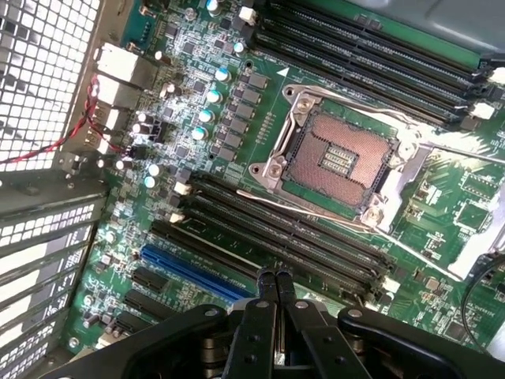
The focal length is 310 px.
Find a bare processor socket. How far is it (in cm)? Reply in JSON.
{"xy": [335, 158], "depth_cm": 20.2}
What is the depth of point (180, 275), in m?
0.222
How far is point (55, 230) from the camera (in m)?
0.191
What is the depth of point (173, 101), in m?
0.215
